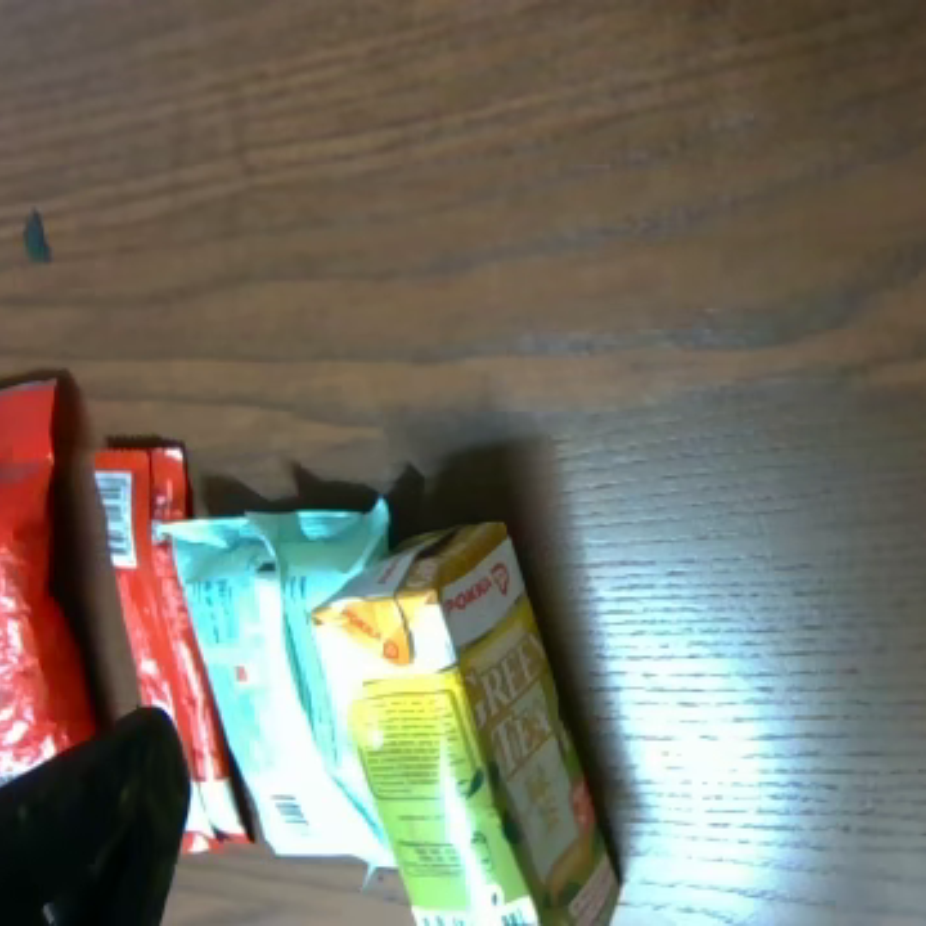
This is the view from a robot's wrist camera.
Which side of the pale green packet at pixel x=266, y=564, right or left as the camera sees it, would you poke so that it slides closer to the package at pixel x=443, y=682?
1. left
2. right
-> 1
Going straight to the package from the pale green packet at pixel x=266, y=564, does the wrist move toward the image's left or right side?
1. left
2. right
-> 2
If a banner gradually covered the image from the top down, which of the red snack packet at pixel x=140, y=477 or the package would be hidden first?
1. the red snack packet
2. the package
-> 1
